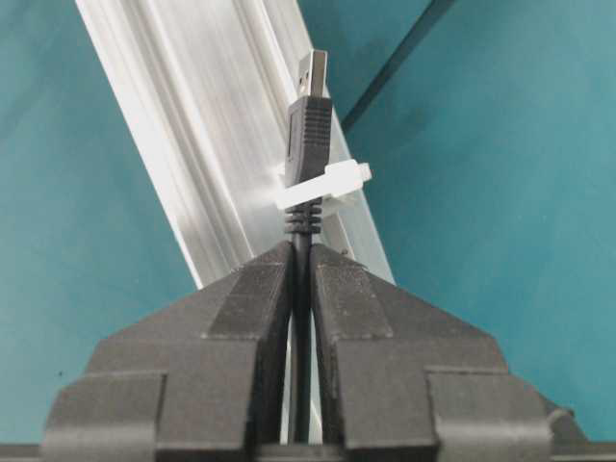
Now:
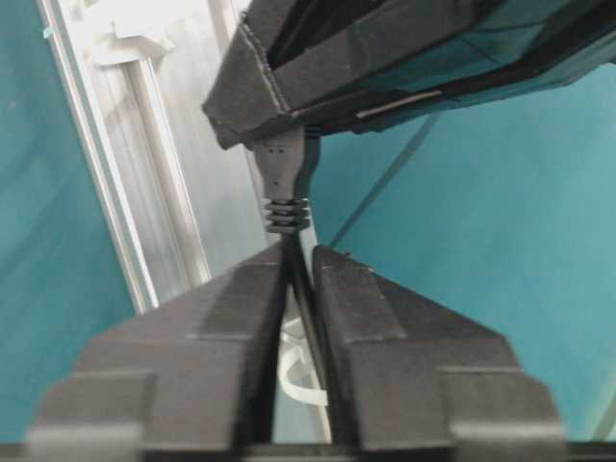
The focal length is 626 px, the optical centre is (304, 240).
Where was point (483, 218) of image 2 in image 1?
[571, 71]
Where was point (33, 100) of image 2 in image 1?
out of view
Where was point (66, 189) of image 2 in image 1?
[58, 46]
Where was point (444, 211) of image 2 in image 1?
[512, 62]
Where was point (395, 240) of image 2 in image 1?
[447, 97]
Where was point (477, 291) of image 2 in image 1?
[570, 160]
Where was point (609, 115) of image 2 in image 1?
out of view
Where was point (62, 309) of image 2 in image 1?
[66, 168]
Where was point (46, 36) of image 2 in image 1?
out of view
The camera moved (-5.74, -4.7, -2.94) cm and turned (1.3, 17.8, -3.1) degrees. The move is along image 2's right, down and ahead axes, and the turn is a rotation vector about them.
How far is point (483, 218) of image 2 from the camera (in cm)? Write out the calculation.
Same point in image 1: (571, 71)
Lens distortion: small
With the camera's turn undone = (571, 71) rotated by (-1.3, -17.8, 3.1) degrees = (369, 107)
Disparity in x = 369 − 483 = -114 px
Pixels from centre = 369 − 304 = 65 px
Depth = (focal length × move right − pixels from centre × move ahead) / disparity = (626 × (-5.74) − 65 × (-2.94)) / (-114) = (-3593.24 − (-191.1)) / (-114) = -3402.14 / (-114) = 29.8 cm
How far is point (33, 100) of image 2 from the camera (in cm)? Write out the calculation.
Same point in image 1: out of view, so can't triangulate
Depth ≈ 18.7 cm
